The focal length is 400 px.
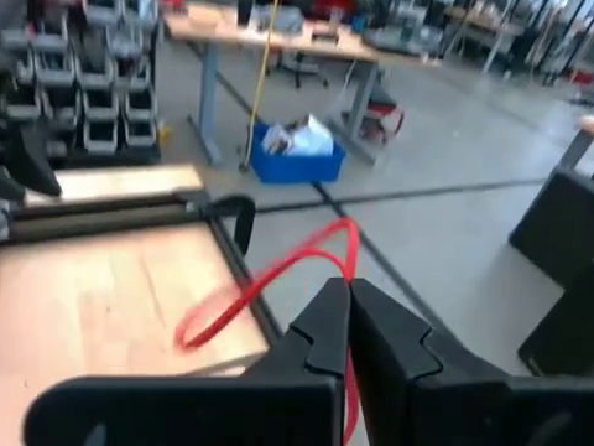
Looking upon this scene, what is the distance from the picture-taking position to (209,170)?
2.439 m

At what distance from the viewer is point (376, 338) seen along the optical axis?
0.075m

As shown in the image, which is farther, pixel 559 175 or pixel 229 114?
pixel 229 114

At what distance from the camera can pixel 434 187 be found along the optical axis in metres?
2.845

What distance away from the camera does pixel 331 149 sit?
8.249ft

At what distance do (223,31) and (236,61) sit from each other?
222.0cm

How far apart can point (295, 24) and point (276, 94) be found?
4.031 ft

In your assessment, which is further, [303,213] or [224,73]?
[224,73]

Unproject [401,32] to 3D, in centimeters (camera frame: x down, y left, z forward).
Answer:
(-131.2, -72.3, 274.7)

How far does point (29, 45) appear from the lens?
6.007 ft

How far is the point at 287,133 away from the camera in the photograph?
2.484 metres

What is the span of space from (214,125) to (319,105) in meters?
1.083

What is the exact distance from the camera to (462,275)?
2096 mm

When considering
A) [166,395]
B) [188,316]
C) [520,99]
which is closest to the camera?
[166,395]

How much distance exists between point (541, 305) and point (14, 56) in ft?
8.938

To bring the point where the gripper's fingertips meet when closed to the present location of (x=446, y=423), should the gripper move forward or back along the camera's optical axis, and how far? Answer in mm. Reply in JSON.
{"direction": "back", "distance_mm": 62}

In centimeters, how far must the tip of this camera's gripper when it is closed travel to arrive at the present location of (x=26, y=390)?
45.4

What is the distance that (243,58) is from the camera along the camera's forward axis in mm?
4328

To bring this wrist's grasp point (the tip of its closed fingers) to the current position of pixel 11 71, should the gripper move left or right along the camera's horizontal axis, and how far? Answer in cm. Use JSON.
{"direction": "left", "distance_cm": 26.5}

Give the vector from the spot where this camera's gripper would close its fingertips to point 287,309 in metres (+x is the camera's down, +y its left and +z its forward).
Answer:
(0.343, 0.051, 1.582)

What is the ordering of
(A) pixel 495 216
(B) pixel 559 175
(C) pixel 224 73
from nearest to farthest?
(B) pixel 559 175, (A) pixel 495 216, (C) pixel 224 73

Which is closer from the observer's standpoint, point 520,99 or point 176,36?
point 176,36

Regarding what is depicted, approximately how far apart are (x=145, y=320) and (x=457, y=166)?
10.231ft

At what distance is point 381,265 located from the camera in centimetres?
204.1

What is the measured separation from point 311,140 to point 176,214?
1900mm

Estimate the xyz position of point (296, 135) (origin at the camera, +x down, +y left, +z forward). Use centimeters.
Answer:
(-53.4, 0.2, 246.0)

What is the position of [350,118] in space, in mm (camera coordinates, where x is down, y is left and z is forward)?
(-803, -416, 3077)
